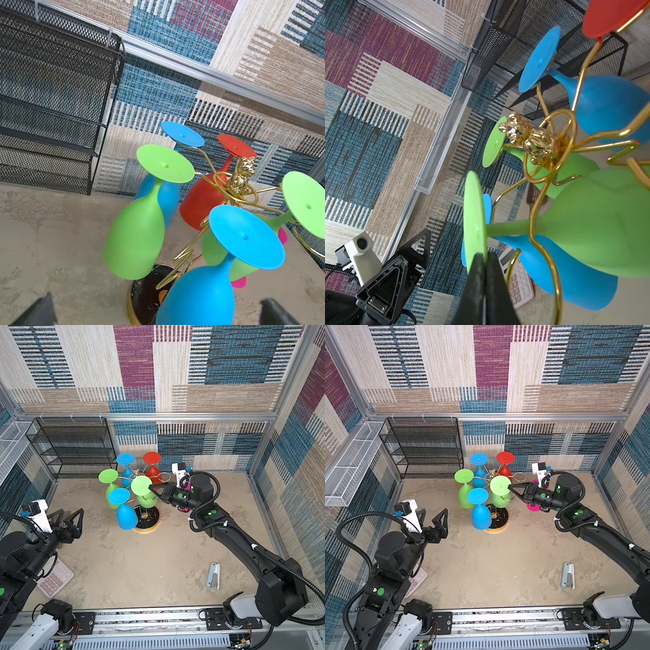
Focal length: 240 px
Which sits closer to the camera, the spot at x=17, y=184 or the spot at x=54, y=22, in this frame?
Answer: the spot at x=54, y=22
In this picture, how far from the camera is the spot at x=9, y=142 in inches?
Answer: 22.1 inches
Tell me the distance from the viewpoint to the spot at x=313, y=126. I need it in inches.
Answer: 31.7 inches
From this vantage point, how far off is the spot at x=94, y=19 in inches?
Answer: 19.7 inches
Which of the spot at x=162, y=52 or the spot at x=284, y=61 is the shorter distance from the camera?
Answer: the spot at x=162, y=52
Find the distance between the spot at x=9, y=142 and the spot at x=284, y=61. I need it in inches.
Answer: 28.3 inches
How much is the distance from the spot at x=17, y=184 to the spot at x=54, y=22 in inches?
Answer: 14.6 inches
